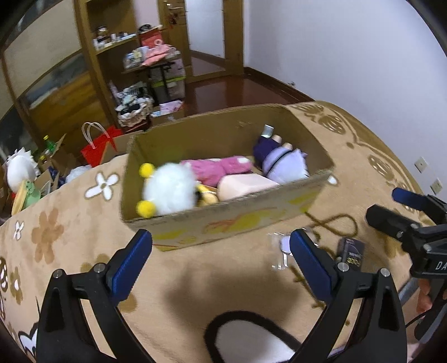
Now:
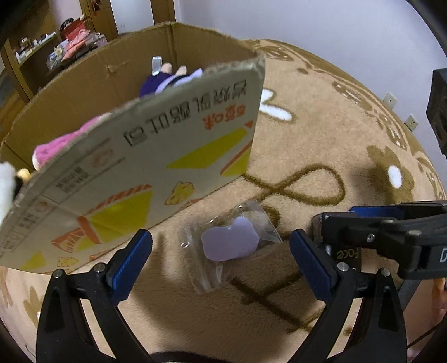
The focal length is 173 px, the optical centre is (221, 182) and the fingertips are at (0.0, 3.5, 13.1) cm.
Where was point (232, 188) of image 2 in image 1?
[299, 218]
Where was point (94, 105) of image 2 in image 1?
[221, 140]
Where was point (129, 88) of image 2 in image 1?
[246, 138]
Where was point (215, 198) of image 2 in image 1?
[289, 221]
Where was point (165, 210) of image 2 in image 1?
[267, 222]
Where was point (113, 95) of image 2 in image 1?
[236, 138]
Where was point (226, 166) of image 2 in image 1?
[303, 206]
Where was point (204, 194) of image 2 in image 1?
[285, 218]
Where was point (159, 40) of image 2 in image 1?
[273, 115]
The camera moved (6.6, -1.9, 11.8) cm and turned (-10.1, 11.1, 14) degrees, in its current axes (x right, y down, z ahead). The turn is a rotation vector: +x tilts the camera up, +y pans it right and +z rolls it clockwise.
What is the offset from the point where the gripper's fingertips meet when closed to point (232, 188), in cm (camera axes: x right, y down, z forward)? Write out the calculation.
Match in image 1: (299, 218)
Lens distortion: too large to triangulate
Depth by eye ≈ 14.9 cm
Right of the camera = (x - centre x) * depth / focal length = (232 - 221) * 14.9 / 173 = 0.9 cm
Down from the camera = (y - centre y) * depth / focal length = (188 - 182) * 14.9 / 173 = 0.5 cm
Offset = (right, down, depth) - fingertips = (0.9, 0.5, 14.9) - (0.0, 3.5, 13.1) = (0.9, -3.0, 1.8) cm
Is that point where the fingertips would close? no
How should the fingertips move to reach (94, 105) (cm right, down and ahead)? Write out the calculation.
Match in image 1: (221, 140)
Lens distortion: too large to triangulate
Depth by eye ≈ 13.6 cm
Right of the camera ≈ -13.9 cm
Down from the camera ≈ -8.5 cm
Offset = (right, down, depth) - fingertips = (-13.9, -8.5, 13.6) - (0.0, 3.5, 13.1) = (-13.9, -12.0, 0.5) cm
Is that point where the fingertips would close? no
